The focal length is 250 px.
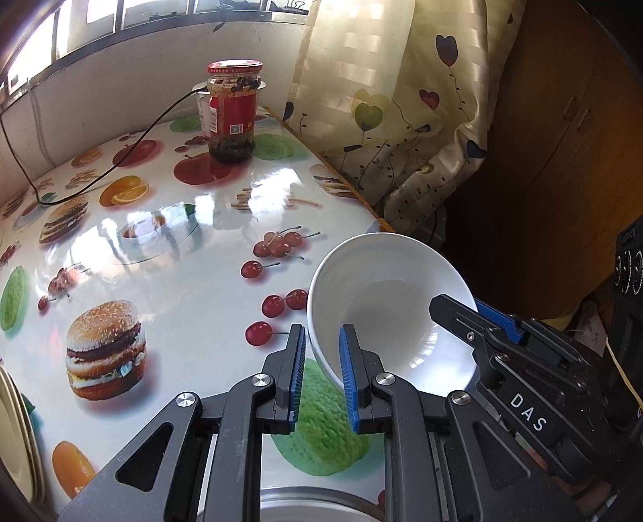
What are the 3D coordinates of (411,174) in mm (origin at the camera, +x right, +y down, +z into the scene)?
(179, -185, 434)

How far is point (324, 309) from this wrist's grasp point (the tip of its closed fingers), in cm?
1.4

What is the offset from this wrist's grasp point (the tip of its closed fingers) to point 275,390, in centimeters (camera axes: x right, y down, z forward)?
(-1.5, 0.7, -5.4)

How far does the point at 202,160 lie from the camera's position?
291mm

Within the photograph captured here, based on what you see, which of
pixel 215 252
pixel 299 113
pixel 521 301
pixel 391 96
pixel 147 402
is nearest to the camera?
pixel 147 402

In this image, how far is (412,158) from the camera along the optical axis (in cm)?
43.8

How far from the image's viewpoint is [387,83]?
30.5 cm

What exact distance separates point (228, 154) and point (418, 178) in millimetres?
336

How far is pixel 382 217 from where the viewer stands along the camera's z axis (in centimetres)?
47.5

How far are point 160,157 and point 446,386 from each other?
1.396ft

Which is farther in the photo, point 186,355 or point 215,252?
point 215,252

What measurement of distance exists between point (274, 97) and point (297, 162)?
0.266 m

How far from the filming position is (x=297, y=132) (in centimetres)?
41.6

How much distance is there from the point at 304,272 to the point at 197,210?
0.135 metres

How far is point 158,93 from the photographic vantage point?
301 mm

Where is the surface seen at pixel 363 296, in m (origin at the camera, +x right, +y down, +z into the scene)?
(0.027, 0.017, 0.153)

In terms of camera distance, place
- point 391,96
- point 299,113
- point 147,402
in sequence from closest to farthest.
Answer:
1. point 147,402
2. point 391,96
3. point 299,113

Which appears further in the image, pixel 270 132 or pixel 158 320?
pixel 270 132

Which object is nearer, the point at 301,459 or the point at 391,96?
the point at 301,459

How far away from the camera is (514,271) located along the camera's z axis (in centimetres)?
68.4

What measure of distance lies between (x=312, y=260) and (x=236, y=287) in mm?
73

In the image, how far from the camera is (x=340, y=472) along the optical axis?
0.129 meters

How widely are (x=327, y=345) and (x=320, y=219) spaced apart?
0.159 m

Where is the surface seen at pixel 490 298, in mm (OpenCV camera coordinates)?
(675, 115, 802)

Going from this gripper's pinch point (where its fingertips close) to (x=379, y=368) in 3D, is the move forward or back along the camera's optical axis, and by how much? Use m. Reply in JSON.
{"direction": "back", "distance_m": 0.044}

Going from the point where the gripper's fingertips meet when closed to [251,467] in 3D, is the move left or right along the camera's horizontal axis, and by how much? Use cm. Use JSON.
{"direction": "left", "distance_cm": 1.6}

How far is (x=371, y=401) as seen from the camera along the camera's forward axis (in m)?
0.073
